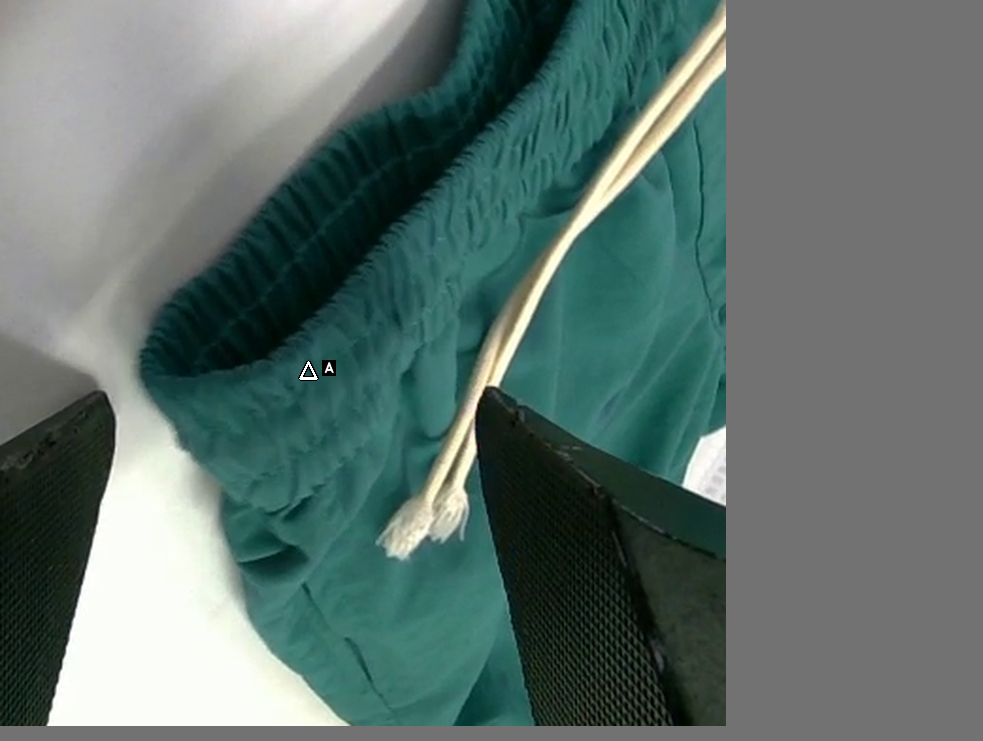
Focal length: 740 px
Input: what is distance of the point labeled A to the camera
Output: 6 inches.
